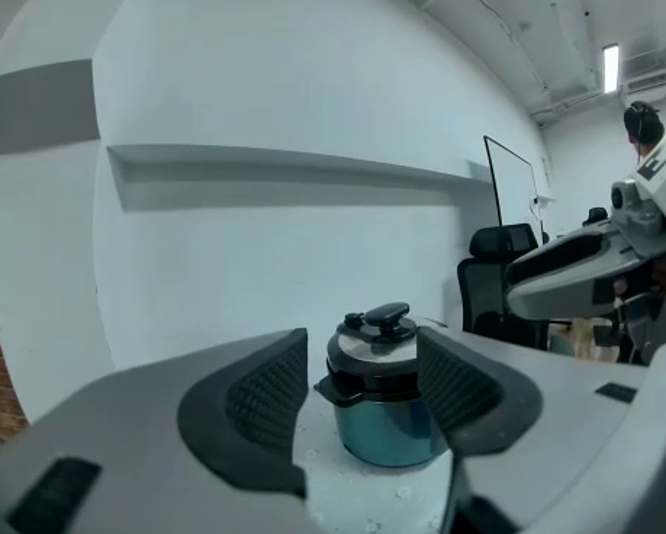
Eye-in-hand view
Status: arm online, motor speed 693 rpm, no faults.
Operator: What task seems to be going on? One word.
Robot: Grasping
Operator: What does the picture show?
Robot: A gripper's two dark-padded jaws frame a teal pot with a black and silver lid on a white surface, with white walls, black chairs and part of a person in the background.
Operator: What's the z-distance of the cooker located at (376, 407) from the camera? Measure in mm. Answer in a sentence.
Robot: The cooker located at (376, 407) sits about 322 millimeters away.
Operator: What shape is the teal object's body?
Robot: It is roughly cylindrical.
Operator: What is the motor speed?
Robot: The motor speed is 693 rpm.
